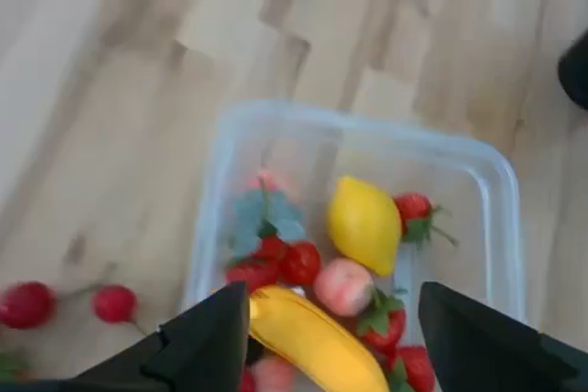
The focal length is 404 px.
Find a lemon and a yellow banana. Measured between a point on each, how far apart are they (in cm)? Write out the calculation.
Lemon: at (364, 224), depth ≈ 23.4 cm
Yellow banana: at (315, 349), depth ≈ 21.6 cm
Difference across the image ≈ 7.3 cm
Depth difference = 23.4 - 21.6 = 1.8 cm
Total distance = sqrt(difference across the image^2 + depth difference^2) = sqrt(7.3^2 + 1.8^2) = 7.5 cm
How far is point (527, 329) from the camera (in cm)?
7.7
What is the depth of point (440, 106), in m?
0.314
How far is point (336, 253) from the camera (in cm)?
26.4
